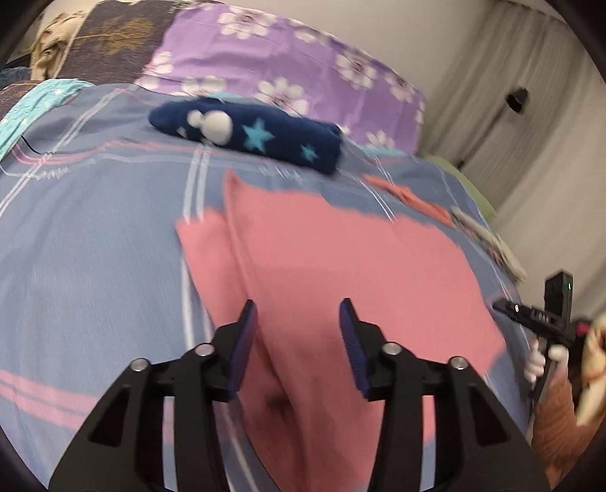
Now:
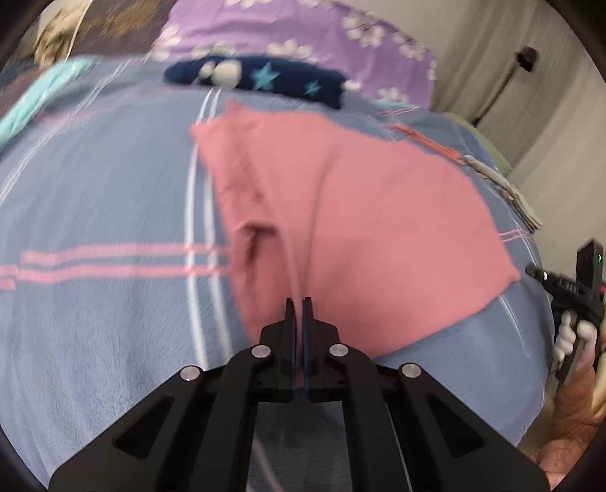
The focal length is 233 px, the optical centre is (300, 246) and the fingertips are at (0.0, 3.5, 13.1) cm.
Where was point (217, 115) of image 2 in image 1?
[208, 199]
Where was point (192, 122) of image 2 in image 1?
[180, 205]
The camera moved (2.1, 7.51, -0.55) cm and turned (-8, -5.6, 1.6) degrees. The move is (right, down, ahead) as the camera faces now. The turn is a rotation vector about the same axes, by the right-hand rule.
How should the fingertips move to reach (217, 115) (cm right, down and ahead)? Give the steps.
Match in image 1: (208, 199)
Lens distortion: too large to triangulate
Estimated depth ≈ 23.0 cm
Right of the camera ≈ -9.8 cm
Down from the camera ≈ -15.3 cm
Offset = (right, down, depth) - fingertips = (-9.8, -15.3, 23.0) - (0.0, 3.5, 13.1) = (-9.8, -18.8, 9.9) cm
If I closed now, would that point be between the fingertips? no
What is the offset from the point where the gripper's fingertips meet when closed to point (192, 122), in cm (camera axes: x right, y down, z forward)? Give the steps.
Match in image 1: (180, 205)
Lens distortion: too large to triangulate
Estimated depth ≈ 20.8 cm
Right of the camera ≈ -11.7 cm
Down from the camera ≈ -13.5 cm
Offset = (right, down, depth) - fingertips = (-11.7, -13.5, 20.8) - (0.0, 3.5, 13.1) = (-11.7, -17.0, 7.7) cm
If I closed now, would that point be between the fingertips? no
